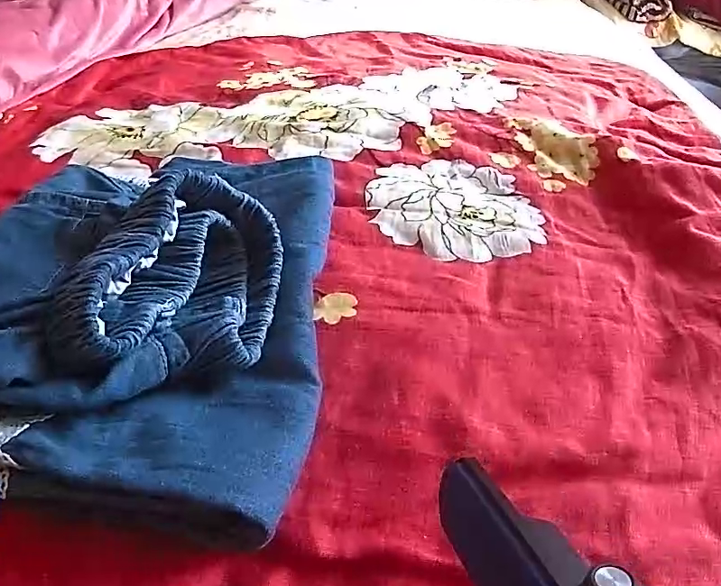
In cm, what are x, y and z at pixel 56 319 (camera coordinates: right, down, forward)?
(-10.9, 0.9, 17.8)

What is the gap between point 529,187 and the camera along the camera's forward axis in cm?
35.4

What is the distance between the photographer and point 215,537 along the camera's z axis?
0.518ft

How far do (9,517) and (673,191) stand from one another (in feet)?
1.309

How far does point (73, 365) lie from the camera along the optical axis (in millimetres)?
177

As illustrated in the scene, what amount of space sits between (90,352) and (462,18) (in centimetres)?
80.0

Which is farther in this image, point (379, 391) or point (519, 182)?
point (519, 182)

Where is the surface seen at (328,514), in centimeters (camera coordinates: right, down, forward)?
(-0.8, 7.3, 17.5)

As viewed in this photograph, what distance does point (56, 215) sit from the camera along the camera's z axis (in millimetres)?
252

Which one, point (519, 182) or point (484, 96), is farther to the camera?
point (484, 96)

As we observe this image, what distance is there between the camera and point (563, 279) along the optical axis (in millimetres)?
278

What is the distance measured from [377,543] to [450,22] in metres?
0.771

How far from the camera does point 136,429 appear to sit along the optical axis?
184mm

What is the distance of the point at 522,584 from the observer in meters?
0.082

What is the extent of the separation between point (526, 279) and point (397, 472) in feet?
0.449

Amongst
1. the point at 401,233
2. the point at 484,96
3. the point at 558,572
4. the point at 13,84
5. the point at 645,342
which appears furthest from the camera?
the point at 13,84

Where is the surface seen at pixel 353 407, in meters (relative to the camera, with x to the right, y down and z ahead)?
(-0.002, 0.044, 0.211)

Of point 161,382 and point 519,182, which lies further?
point 519,182

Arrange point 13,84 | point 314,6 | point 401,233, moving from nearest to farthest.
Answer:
point 401,233, point 13,84, point 314,6

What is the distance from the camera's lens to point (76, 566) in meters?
0.156

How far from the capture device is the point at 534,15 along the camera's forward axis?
33.68 inches

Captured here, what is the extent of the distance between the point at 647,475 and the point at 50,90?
738 millimetres

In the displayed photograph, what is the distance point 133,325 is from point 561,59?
0.603m
